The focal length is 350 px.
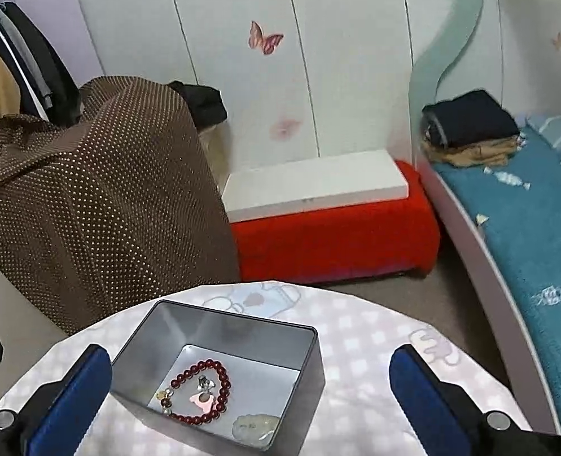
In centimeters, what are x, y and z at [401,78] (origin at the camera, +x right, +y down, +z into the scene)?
(45.5, -55.6, 115.4)

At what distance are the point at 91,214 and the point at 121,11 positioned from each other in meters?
0.903

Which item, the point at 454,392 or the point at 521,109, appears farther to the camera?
the point at 521,109

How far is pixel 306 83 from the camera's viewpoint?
1.195 m

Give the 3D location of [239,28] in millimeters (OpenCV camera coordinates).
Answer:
(-131, -707, 1080)

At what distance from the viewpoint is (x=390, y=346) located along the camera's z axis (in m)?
0.279

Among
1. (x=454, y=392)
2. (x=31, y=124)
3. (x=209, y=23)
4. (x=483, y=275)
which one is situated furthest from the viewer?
(x=209, y=23)

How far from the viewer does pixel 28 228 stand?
0.651m

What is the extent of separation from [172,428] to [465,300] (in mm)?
1180

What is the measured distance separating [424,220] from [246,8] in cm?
93.7

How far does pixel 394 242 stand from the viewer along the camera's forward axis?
114.6cm

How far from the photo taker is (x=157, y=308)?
0.279 m

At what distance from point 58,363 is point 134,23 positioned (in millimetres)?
1198

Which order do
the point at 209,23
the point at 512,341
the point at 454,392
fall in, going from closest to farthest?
the point at 454,392, the point at 512,341, the point at 209,23

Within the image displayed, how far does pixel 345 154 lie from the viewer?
1323 mm

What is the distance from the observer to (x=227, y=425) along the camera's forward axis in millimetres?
244

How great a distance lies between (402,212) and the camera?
107.7cm

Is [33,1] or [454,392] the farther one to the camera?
[33,1]

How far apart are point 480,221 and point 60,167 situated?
98.3 cm

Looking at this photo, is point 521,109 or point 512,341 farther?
point 521,109

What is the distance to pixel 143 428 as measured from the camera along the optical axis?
251 mm

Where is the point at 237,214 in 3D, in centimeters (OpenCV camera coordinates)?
(-14.1, -4.7, 115.6)

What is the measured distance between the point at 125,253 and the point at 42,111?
2.356 feet
